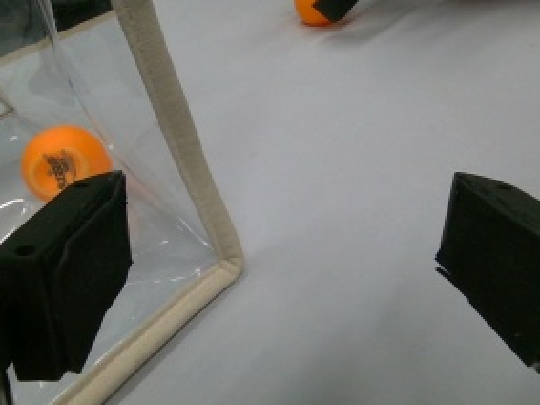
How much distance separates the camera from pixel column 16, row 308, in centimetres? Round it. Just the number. 7
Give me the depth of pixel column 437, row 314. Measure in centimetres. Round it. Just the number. 14
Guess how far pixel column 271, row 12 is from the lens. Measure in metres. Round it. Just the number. 0.39
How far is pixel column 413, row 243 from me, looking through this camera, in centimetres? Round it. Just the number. 17
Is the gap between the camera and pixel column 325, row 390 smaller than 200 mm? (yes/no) yes
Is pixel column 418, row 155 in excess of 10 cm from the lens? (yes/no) yes
